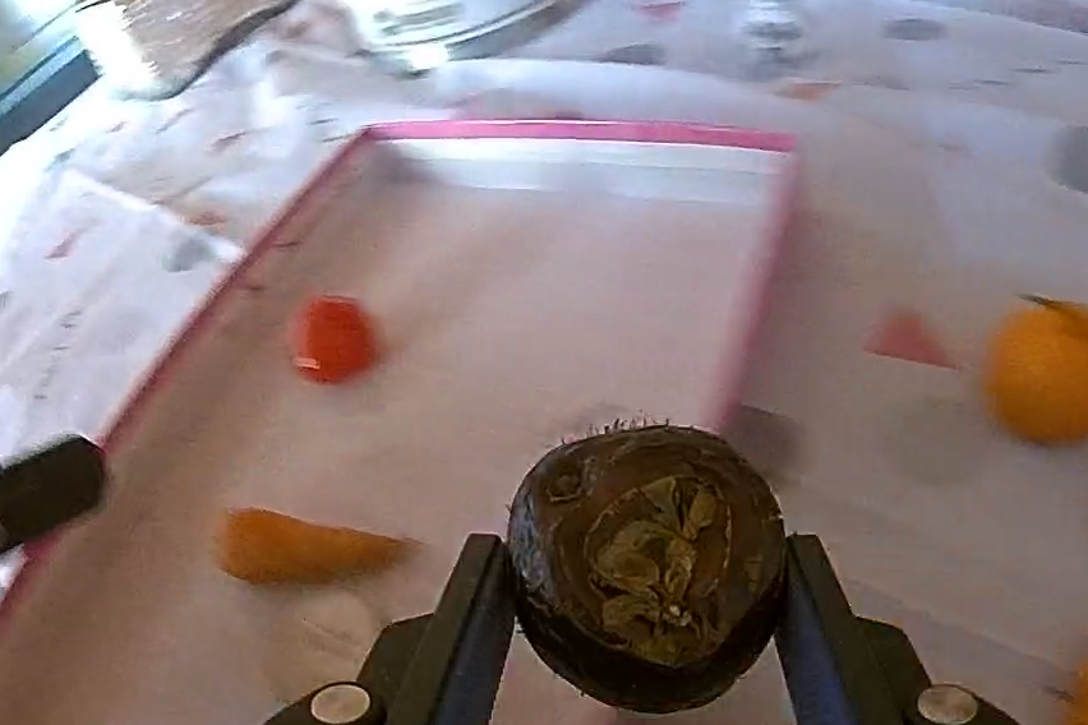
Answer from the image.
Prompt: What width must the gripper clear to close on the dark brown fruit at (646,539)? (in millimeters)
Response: It measures about 37 mm.

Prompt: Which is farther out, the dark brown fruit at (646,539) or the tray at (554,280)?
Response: The tray, it's more distant.

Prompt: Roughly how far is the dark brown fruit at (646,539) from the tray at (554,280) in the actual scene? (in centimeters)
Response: Roughly 17.3 cm in a straight line.

